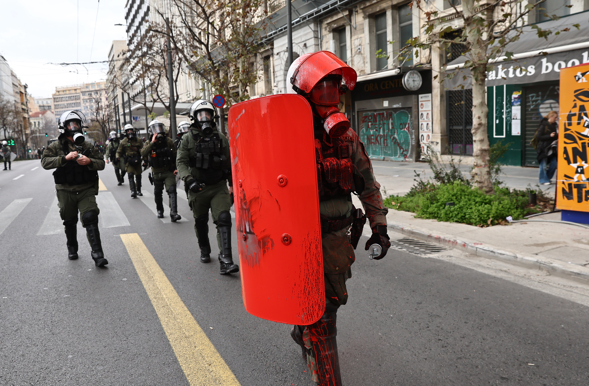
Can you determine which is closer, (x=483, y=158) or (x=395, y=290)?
(x=395, y=290)

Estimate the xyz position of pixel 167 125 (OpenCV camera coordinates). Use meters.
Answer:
(-12.14, -6.45, 41.60)

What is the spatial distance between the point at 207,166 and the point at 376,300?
7.91ft

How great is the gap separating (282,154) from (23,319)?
10.5ft

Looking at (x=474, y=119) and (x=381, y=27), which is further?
(x=381, y=27)

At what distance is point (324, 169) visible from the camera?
83.7 inches

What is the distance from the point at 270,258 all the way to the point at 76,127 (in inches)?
168

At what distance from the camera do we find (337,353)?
2247 mm

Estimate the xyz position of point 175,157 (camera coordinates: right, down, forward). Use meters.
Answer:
(-2.48, -0.74, 9.07)

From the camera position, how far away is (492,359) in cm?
290

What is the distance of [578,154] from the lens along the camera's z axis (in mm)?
6225

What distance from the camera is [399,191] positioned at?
10214mm

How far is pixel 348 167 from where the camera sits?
2195 millimetres

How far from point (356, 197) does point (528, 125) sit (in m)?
6.62

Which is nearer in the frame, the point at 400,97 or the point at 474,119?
the point at 474,119

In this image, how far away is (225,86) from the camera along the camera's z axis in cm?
1624

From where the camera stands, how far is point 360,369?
2.81 m

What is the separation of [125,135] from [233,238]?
274 inches

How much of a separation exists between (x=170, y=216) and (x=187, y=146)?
364 cm

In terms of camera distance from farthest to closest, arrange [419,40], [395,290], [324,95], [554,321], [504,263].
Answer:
[419,40], [504,263], [395,290], [554,321], [324,95]

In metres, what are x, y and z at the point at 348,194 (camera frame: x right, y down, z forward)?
(0.28, 0.01, 2.31)

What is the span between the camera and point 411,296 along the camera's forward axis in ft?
13.3

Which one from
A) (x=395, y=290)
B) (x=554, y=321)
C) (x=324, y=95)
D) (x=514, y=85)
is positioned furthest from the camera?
(x=514, y=85)
